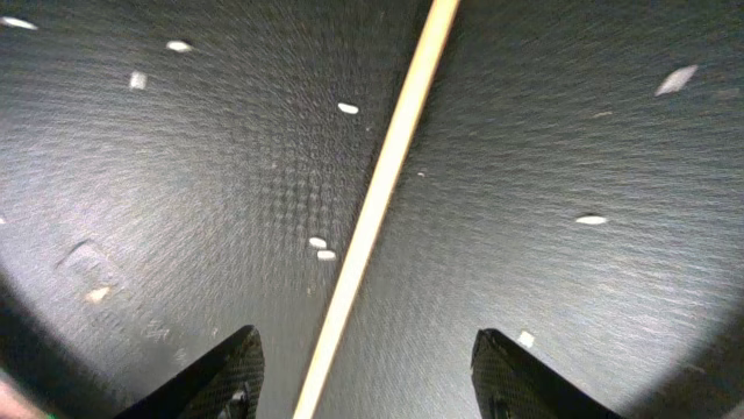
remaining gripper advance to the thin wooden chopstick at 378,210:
5.9 centimetres
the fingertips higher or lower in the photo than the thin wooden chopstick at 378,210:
lower
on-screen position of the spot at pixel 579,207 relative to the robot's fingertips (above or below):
above
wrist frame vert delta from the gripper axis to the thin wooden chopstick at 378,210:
1.1 centimetres up
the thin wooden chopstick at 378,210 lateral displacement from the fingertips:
0.3 centimetres to the right
